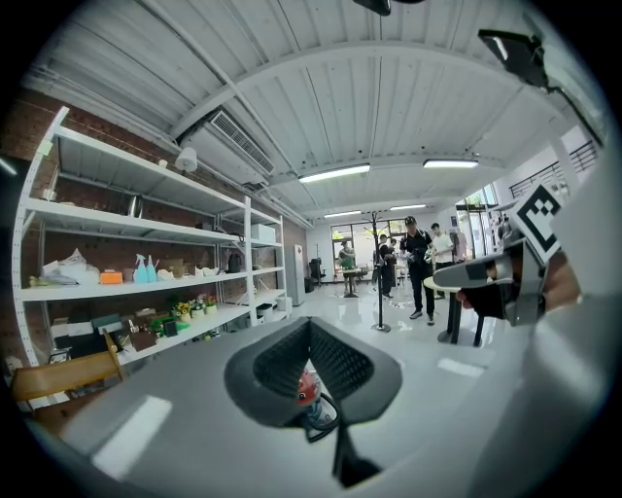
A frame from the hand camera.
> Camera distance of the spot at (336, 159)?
Its depth is about 2.349 metres.
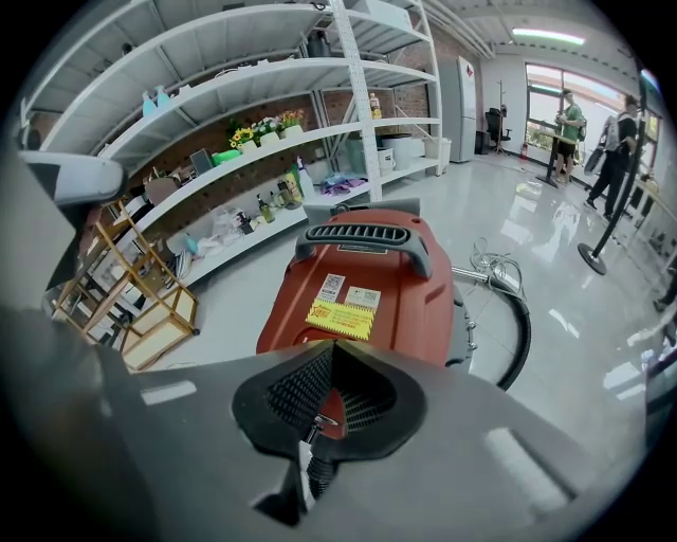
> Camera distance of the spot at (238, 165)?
Its depth is about 0.610 metres.
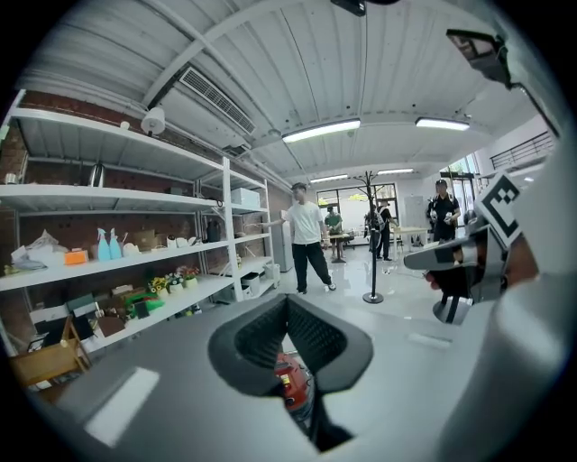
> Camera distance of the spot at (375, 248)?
Its depth is about 1.545 metres.
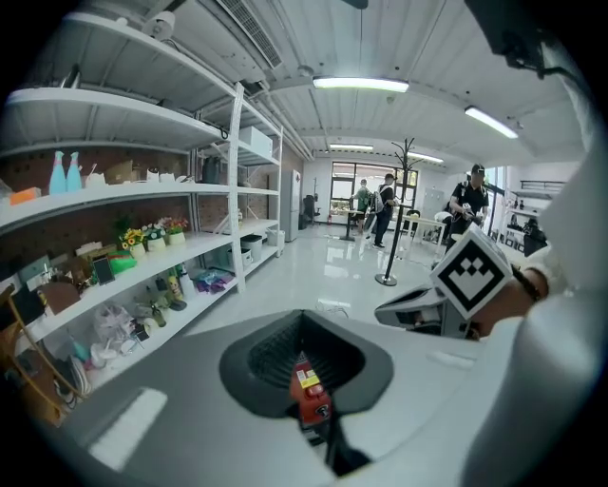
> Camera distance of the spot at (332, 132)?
Its depth is about 3.083 metres.
